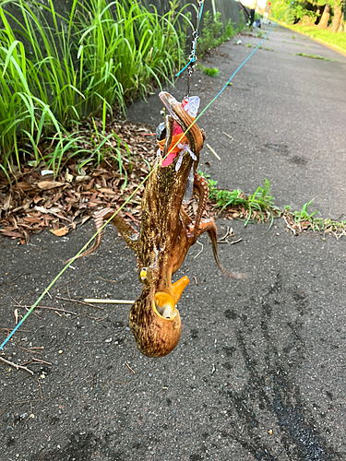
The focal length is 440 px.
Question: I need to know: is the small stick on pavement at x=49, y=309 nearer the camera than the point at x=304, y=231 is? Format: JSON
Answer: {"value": true}

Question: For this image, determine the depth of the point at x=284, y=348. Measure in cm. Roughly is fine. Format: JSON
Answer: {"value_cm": 91}

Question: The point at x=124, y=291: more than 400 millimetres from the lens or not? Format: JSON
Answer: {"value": true}

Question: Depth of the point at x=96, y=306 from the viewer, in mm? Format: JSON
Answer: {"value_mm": 944}

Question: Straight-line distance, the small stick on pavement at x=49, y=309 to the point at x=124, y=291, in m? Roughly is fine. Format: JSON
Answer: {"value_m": 0.17}

